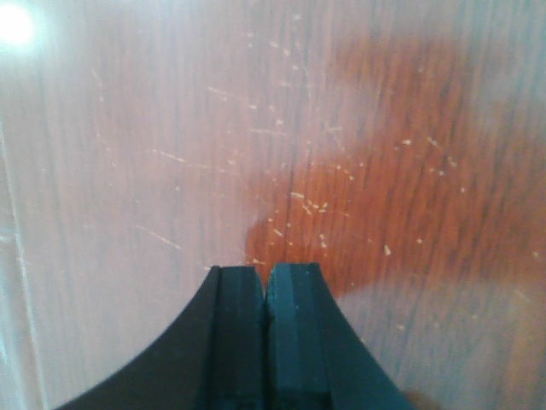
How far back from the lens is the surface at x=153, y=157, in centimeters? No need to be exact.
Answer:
13 cm
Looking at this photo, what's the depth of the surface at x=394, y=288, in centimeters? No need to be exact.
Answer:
12 cm
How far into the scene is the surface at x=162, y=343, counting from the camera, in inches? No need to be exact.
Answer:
3 in
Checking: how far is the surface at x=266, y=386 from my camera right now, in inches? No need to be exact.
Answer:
3 in
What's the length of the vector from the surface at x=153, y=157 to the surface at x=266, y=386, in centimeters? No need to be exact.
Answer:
8 cm
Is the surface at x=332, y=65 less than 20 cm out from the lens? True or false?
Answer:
true
